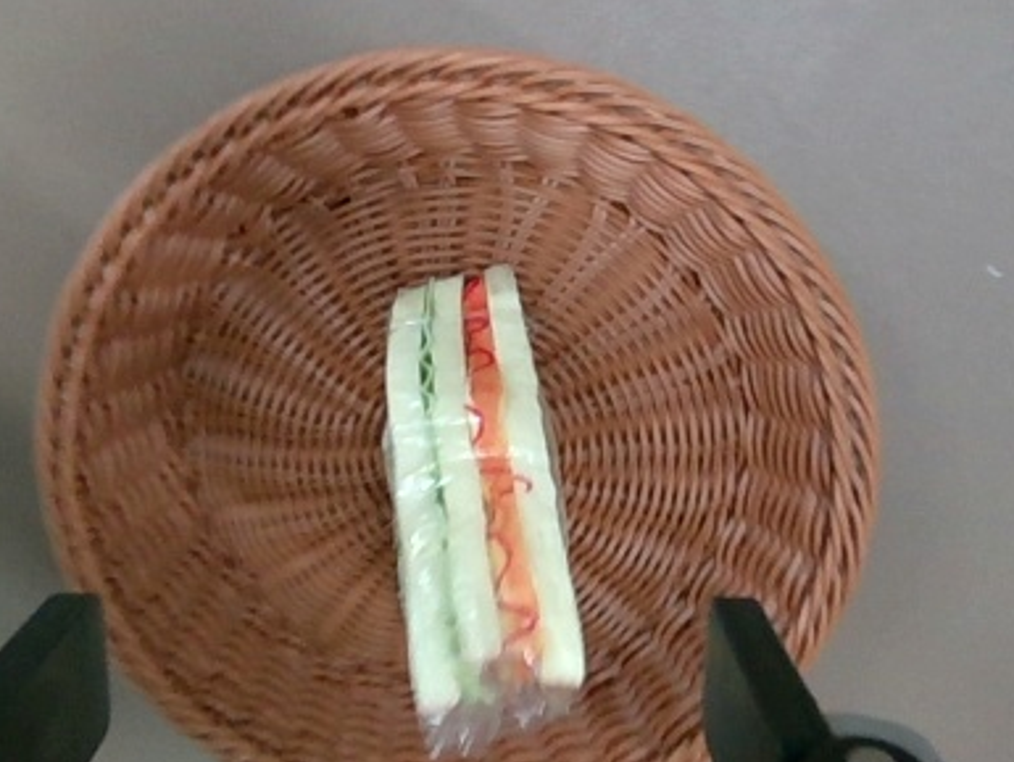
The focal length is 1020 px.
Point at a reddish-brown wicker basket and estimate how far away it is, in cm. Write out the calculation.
Pixel: (209, 436)
Edges: (173, 719), (735, 156)
Size in the image = √((735 − 173)² + (719 − 156)²) = 795 px
Real size ≈ 28.7 cm
Depth = focal length × real size / size in the image = 1020 × 28.7 / 795 = 36.8 cm
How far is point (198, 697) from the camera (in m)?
0.384
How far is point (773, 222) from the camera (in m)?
0.332
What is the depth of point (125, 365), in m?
0.373
